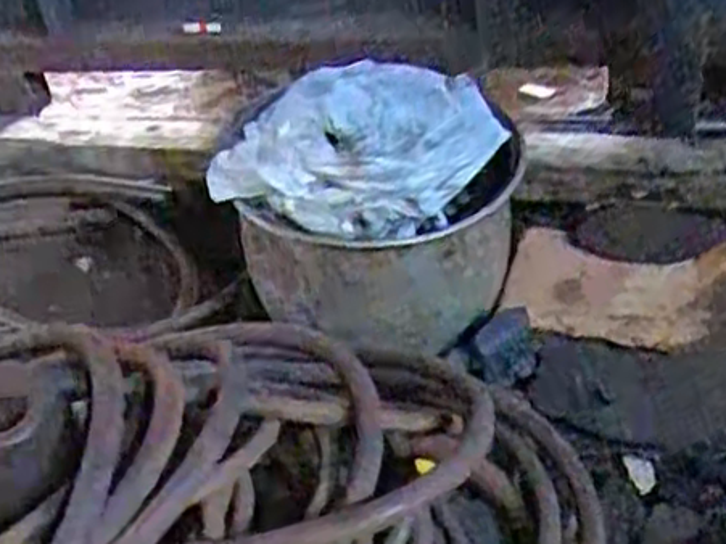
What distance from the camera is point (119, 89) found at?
1.154 m

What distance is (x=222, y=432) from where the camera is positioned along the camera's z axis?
0.535 m

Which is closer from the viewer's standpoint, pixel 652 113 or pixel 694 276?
pixel 694 276

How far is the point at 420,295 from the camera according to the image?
719 mm

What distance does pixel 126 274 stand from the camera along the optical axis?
3.322ft

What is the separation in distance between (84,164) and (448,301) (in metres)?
0.452

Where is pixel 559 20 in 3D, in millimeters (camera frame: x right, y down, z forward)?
(193, -247, 979)

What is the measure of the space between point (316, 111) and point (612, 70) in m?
0.375

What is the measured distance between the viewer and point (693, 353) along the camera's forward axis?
29.97 inches

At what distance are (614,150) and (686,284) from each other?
0.142 meters

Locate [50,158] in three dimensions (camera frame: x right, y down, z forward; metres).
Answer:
(-0.311, -0.113, 1.012)

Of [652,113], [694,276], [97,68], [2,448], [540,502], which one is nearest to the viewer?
[2,448]

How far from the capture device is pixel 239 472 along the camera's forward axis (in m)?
0.557

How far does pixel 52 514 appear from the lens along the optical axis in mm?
517

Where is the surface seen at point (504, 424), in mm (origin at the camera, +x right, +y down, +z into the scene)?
(91, 98, 644)

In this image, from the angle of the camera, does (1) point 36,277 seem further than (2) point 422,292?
Yes

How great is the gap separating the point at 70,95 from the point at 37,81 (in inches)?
1.58

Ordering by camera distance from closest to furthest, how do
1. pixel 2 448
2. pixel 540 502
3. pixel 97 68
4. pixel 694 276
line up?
1. pixel 2 448
2. pixel 540 502
3. pixel 694 276
4. pixel 97 68

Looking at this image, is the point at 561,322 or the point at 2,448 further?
the point at 561,322

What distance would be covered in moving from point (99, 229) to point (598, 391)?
521 mm

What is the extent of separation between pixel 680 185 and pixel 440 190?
240 mm

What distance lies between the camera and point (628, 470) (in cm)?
67.4

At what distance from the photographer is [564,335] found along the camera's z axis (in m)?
0.773
